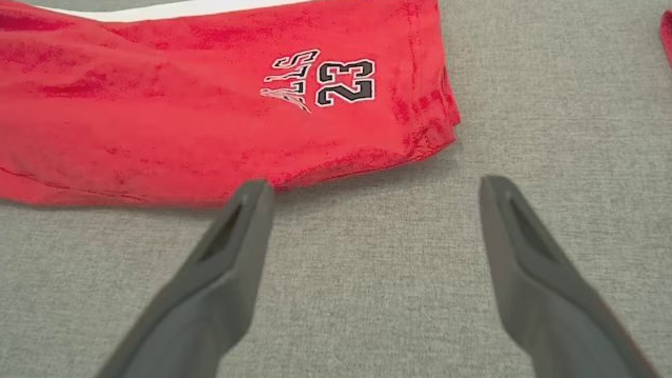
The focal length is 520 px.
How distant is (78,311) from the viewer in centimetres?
23.9

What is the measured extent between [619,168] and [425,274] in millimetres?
100

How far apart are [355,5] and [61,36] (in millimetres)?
165

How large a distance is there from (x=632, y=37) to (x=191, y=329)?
28.4cm

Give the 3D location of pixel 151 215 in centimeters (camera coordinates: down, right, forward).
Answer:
(1.3, -8.9, 25.8)

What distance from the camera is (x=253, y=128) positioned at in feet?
0.781

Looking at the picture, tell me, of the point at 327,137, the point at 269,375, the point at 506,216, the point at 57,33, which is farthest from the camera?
the point at 57,33

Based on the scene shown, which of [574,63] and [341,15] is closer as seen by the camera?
[574,63]

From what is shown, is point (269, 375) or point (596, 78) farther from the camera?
point (596, 78)

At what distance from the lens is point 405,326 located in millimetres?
206

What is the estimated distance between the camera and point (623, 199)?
217mm

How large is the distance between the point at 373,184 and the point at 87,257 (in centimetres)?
14.0

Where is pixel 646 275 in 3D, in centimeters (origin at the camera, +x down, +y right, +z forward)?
(3.4, 12.1, 20.0)

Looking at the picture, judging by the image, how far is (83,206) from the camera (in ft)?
0.885

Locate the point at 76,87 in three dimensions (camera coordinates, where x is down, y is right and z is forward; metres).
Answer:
(-0.051, -0.131, 0.263)

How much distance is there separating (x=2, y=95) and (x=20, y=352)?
0.411 ft

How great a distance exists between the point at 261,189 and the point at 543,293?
0.179ft

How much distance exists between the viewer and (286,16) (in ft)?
1.008

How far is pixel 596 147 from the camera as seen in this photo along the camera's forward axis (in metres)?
0.234

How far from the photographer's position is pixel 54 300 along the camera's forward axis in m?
0.244

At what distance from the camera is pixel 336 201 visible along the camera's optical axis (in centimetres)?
24.1

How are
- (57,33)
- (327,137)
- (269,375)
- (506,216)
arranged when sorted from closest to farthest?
1. (506,216)
2. (269,375)
3. (327,137)
4. (57,33)

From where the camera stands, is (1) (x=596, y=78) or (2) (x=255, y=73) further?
(2) (x=255, y=73)
